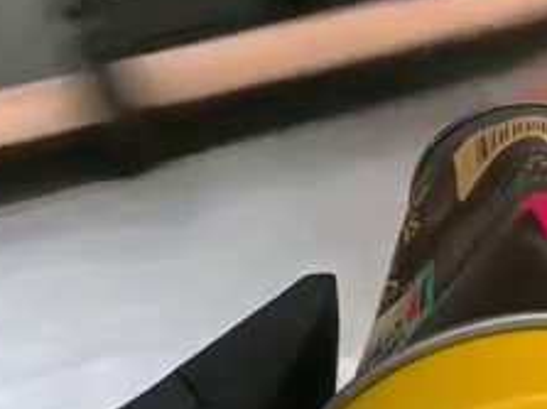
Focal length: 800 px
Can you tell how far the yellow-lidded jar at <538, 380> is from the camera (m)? It's 0.058 m away.
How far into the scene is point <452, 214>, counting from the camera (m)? Looks like 0.095 m.
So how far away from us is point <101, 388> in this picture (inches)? The camera is 13.2 in from point <101, 388>.
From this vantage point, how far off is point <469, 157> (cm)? It's 10.5 cm away.
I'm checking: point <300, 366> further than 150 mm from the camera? No
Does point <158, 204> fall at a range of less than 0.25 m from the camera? No
